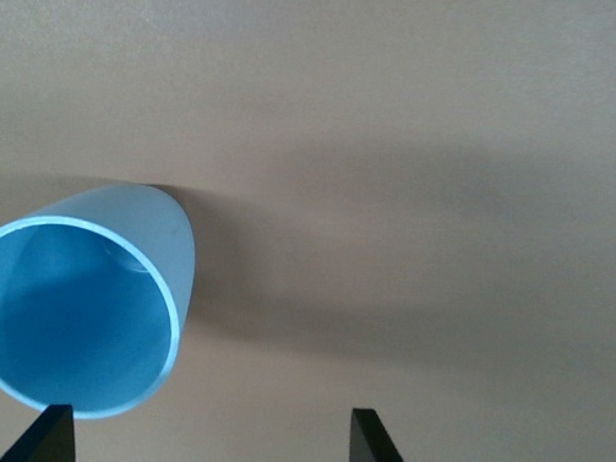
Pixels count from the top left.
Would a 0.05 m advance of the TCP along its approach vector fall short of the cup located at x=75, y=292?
Yep.

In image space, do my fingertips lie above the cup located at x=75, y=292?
Nope.

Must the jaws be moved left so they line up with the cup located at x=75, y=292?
Yep.

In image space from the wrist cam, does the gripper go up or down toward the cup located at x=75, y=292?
Up.

